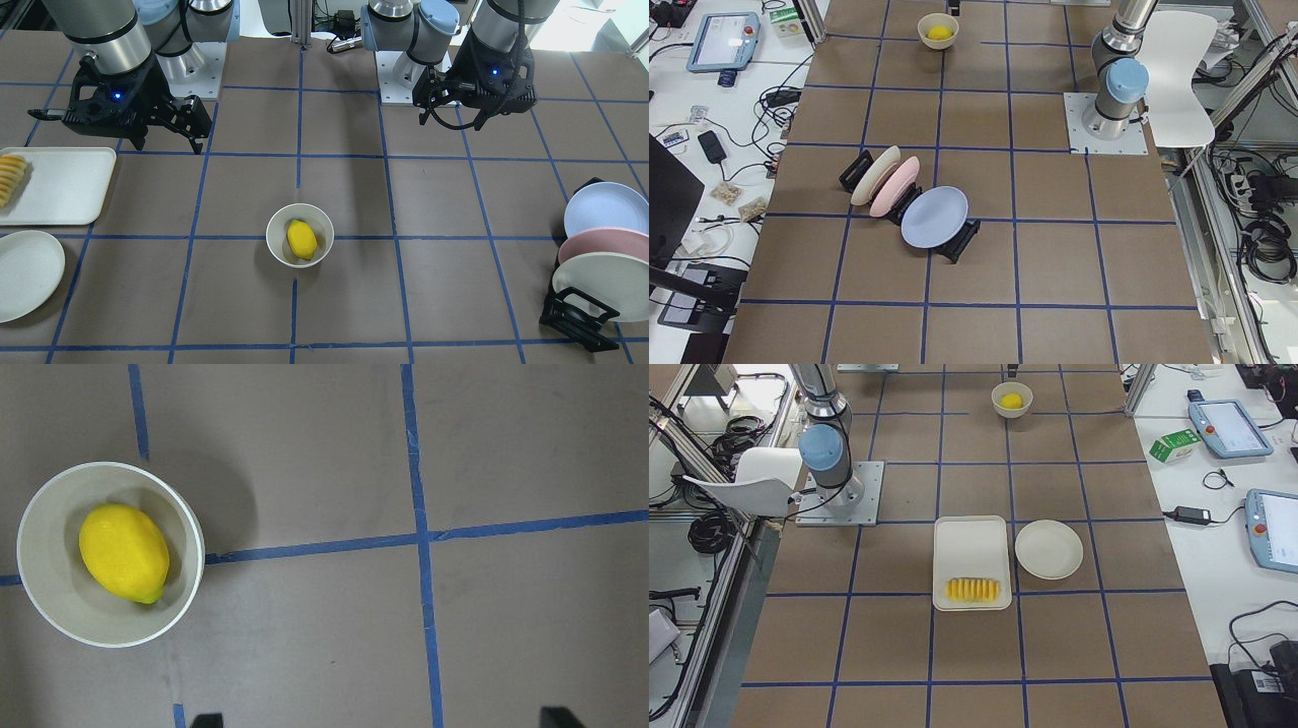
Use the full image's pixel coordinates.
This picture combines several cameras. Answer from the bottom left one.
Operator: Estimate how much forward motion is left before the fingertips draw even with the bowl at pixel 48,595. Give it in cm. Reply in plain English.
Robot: The remaining forward travel before the fingers are even with the bowl at pixel 48,595 is 26.7cm.
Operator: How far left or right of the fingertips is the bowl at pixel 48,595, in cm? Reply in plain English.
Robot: Taken left-right from the claw, the bowl at pixel 48,595 is located 25.8cm left.
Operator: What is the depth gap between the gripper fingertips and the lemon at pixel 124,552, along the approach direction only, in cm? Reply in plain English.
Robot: Only counting the approach direction, the lemon at pixel 124,552 is forward of the fingertip plane by 27.0cm.
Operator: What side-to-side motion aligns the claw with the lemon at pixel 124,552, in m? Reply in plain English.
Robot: With respect to the gripper tips, the lateral displacement of the lemon at pixel 124,552 is 0.193m left.
